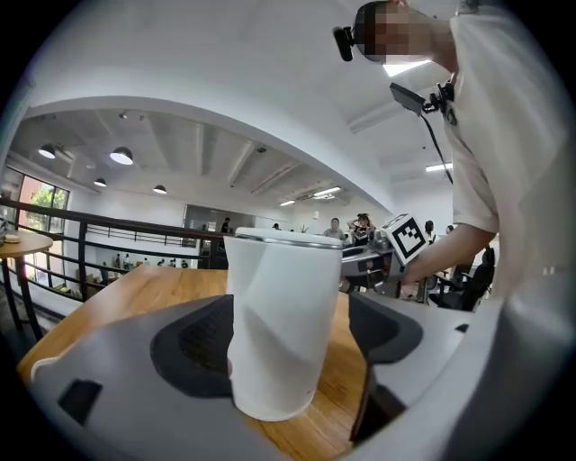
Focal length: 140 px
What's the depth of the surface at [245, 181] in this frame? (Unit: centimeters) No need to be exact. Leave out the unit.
604
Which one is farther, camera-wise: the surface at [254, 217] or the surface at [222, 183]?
surface at [254, 217]
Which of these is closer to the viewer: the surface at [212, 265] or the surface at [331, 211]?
surface at [212, 265]
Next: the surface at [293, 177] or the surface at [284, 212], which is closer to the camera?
surface at [293, 177]
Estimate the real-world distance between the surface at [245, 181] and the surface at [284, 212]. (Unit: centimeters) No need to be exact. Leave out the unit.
302
